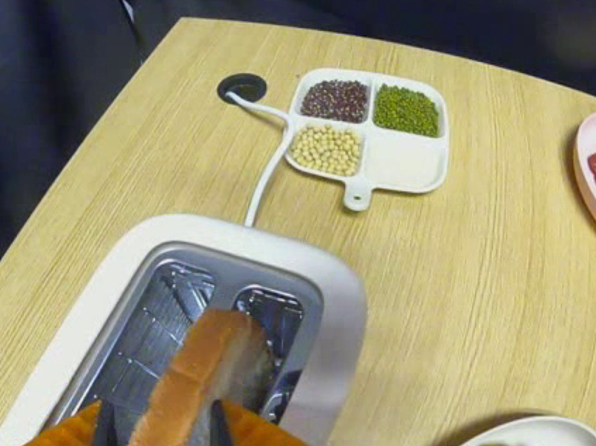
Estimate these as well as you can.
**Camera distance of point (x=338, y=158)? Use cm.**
43.4 centimeters

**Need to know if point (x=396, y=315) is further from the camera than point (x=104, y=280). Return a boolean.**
True

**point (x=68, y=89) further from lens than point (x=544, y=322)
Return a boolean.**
True

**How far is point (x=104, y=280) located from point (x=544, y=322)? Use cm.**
34.7 centimeters

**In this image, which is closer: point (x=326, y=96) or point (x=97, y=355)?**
Point (x=97, y=355)

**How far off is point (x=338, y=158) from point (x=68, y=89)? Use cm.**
63.7 centimeters

